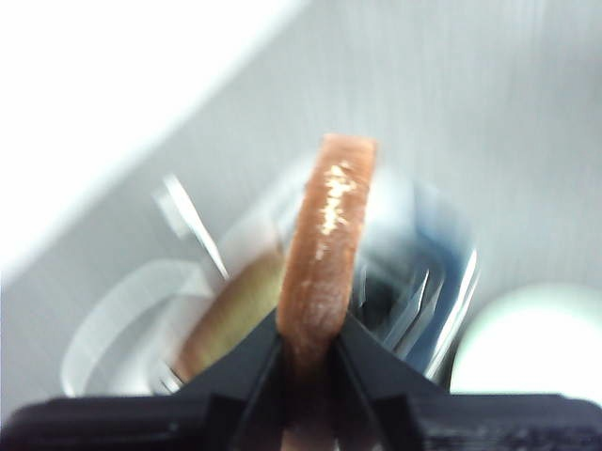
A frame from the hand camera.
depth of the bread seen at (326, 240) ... 9.9 centimetres
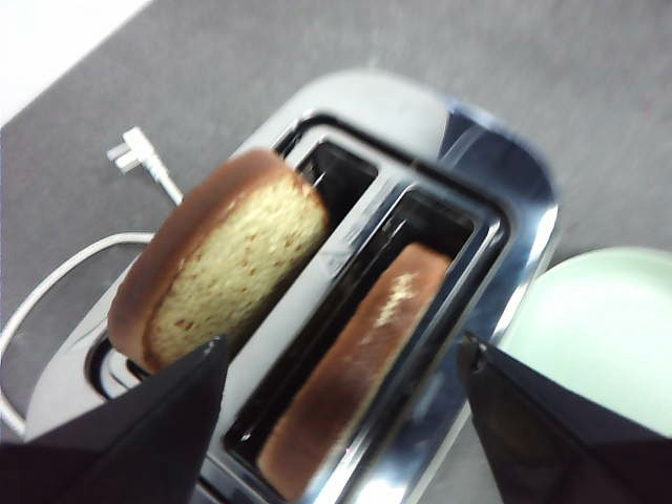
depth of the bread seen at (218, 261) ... 19.8 centimetres
